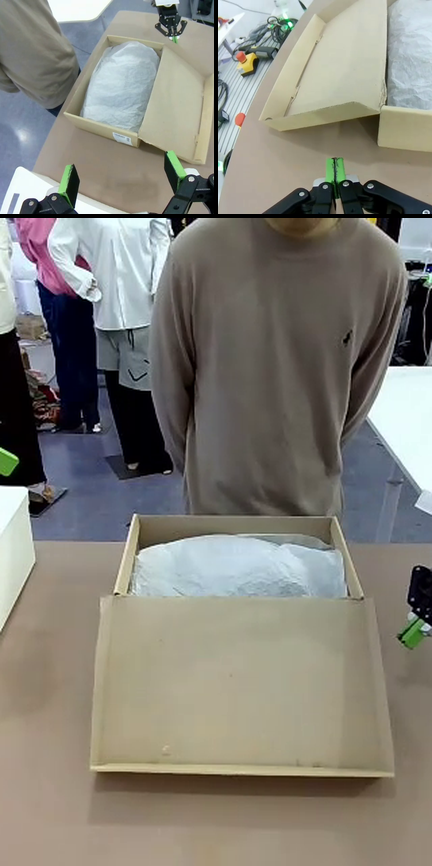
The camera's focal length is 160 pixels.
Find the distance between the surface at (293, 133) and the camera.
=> 11.4 inches
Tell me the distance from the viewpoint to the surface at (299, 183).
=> 9.5 inches
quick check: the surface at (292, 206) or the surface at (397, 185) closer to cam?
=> the surface at (292, 206)
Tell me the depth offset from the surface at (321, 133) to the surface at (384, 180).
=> -2.8 inches
